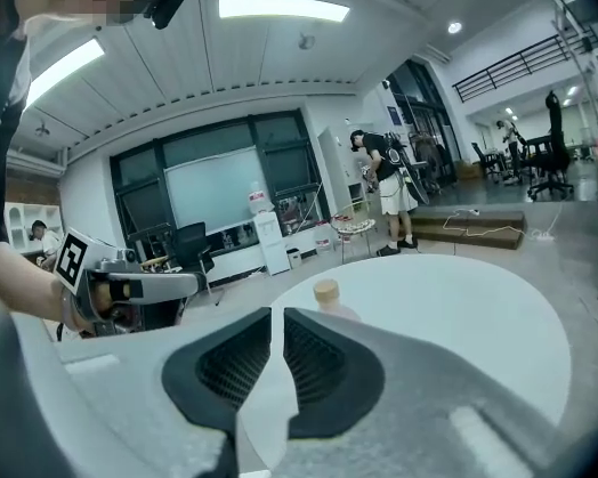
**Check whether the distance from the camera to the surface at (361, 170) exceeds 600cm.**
No.

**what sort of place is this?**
an indoor office or workshop space

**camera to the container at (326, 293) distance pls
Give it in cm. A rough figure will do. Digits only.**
19

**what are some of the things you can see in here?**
a round white table with a small bottle on it, a water dispenser, some chairs, windows and a couple of people.

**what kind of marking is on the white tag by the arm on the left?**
a black and white square marker

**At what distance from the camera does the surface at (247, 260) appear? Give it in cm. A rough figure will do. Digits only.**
256

